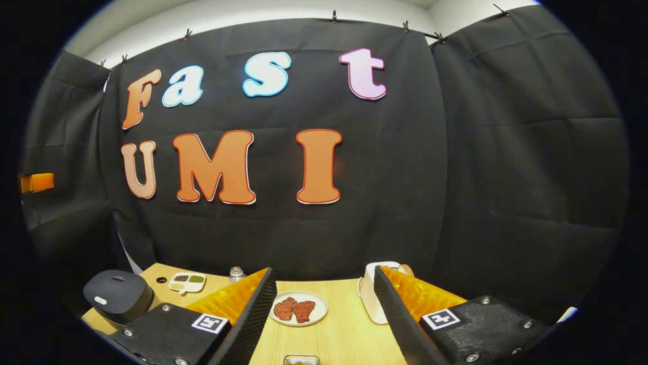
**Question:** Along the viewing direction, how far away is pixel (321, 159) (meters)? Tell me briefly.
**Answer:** Somewhere near 0.708 meters.

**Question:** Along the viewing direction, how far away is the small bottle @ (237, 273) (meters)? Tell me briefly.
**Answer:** I'd say 0.510 meters.

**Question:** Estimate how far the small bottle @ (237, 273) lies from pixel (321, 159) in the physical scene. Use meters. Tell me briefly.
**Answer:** They're about 0.502 meters apart.

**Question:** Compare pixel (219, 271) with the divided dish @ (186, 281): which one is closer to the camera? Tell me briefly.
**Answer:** Going with the divided dish @ (186, 281).

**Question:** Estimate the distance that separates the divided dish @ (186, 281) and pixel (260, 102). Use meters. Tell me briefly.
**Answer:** Roughly 0.848 meters in a straight line.

